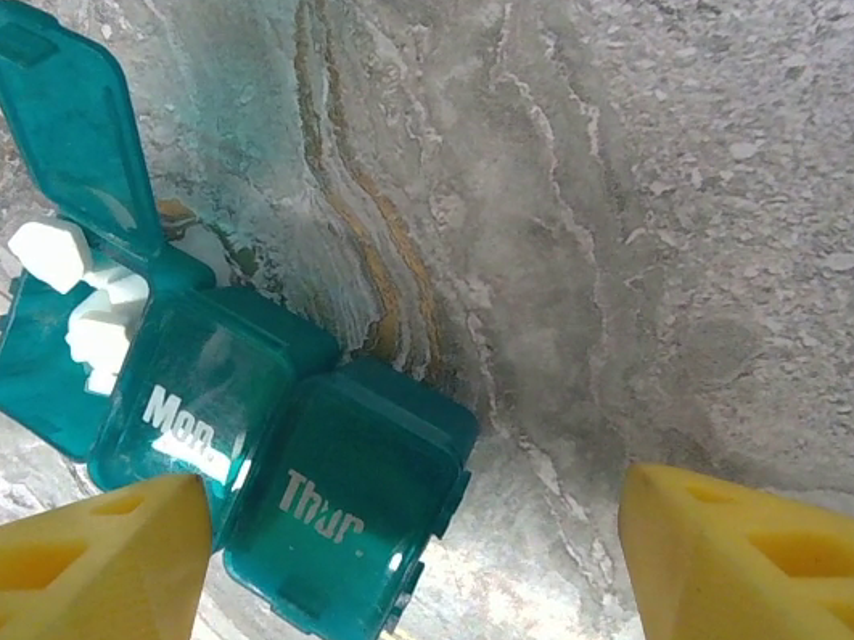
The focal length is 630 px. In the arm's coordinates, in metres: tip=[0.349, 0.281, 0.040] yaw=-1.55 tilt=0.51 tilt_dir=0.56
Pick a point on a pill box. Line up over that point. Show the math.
Pill box: pixel (261, 441)
Going straight down, the gripper lands at: (414, 500)
Offset right in the image ≈ -0.024 m
Offset up in the image ≈ 0.007 m
Image right, in the arm's axes = (cos(yaw), sin(yaw)) = (cos(-1.55), sin(-1.55)) = (0.021, -1.000)
Image up, in the arm's axes = (-sin(yaw), cos(yaw)) = (1.000, 0.021)
Move = offset right × image right + offset up × image up = -0.024 × (0.021, -1.000) + 0.007 × (1.000, 0.021) = (0.006, 0.024) m
New position = tip + move = (0.349, 0.281) + (0.006, 0.024) = (0.355, 0.305) m
Distance to move = √(0.006² + 0.024²) = 0.025 m
Lined up to begin with (within 0.02 m)? 0.025 ≥ 0.02, so no
